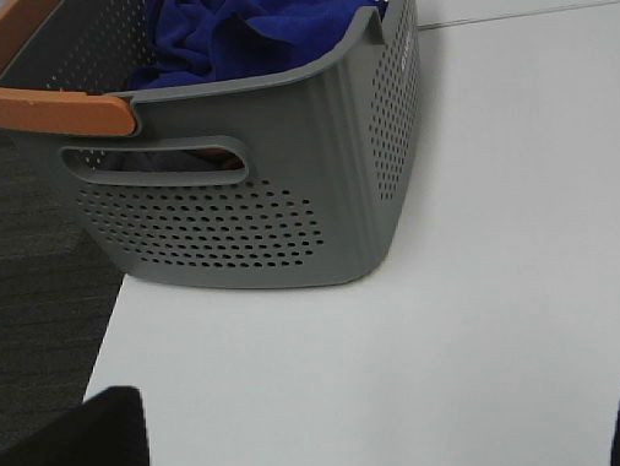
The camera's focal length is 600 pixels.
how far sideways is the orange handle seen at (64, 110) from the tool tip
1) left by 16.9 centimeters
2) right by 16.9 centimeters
1
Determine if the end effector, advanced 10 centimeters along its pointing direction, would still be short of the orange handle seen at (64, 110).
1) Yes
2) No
1
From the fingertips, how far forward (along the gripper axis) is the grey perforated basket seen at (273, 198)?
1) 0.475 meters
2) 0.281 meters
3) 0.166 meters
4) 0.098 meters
2
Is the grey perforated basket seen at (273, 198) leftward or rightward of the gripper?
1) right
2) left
2
